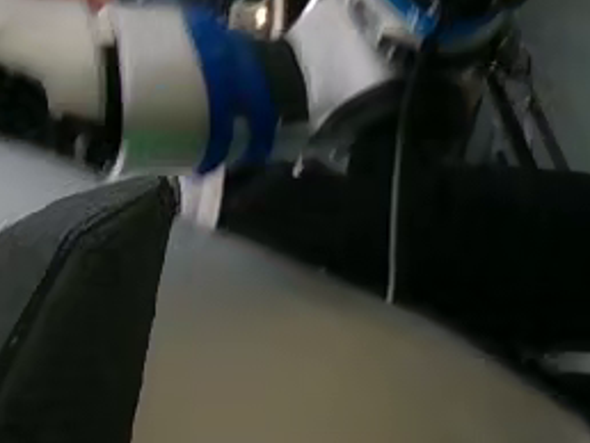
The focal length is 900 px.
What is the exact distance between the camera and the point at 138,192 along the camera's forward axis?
10.0 centimetres

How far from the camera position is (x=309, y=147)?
357 mm

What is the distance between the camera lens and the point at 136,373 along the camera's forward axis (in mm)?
95

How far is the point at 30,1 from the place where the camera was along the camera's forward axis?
0.329 meters

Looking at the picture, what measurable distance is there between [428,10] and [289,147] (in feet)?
0.270

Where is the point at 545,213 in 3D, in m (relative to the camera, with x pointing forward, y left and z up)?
(0.844, -0.243, 0.006)

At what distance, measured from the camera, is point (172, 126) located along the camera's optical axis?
333mm

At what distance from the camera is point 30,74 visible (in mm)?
319

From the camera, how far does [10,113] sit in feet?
1.084

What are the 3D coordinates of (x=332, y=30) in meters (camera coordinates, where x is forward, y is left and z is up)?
(0.346, -0.015, 0.075)

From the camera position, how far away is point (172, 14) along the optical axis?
0.343 metres

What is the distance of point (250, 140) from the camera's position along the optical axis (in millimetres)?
349

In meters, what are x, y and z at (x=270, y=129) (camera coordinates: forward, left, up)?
(0.349, 0.009, 0.036)

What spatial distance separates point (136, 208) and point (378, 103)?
24.9cm

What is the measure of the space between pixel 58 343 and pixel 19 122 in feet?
0.887
